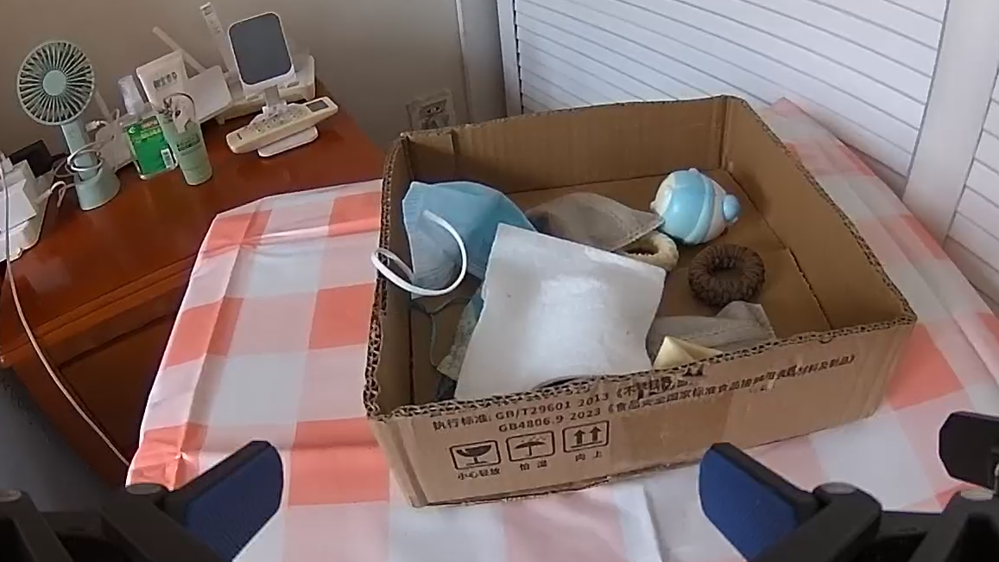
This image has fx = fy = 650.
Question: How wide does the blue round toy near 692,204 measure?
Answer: 4.9 centimetres

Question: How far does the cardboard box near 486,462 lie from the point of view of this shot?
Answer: 28.1 centimetres

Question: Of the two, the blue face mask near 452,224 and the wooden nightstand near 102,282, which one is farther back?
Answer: the wooden nightstand

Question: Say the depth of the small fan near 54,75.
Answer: 59.8 centimetres

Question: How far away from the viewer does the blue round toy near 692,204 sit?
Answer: 38.2 centimetres

